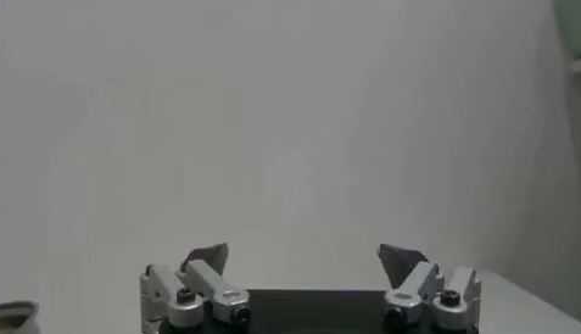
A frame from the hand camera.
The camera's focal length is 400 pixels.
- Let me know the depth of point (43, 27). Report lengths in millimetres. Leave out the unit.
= 614
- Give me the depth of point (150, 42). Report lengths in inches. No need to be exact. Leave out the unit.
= 24
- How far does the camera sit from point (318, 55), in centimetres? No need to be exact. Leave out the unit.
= 63
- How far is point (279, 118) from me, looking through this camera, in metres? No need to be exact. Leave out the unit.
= 0.64
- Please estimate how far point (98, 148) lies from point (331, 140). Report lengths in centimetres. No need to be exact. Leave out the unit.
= 37
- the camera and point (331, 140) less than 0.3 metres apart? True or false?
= False
